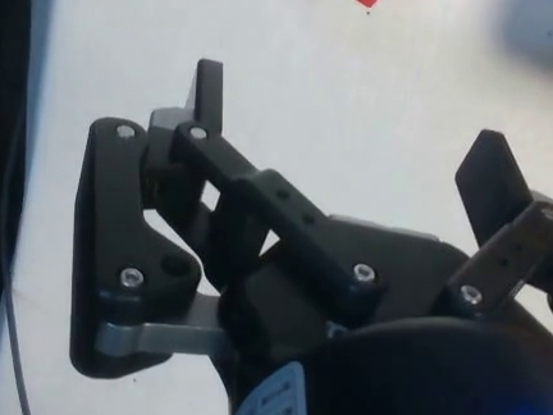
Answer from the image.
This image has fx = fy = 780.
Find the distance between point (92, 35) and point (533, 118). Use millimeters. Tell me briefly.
Estimated: 296 millimetres.
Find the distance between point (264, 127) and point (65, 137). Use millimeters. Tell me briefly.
Estimated: 136 millimetres.
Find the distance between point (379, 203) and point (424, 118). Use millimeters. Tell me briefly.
Estimated: 77 millimetres.
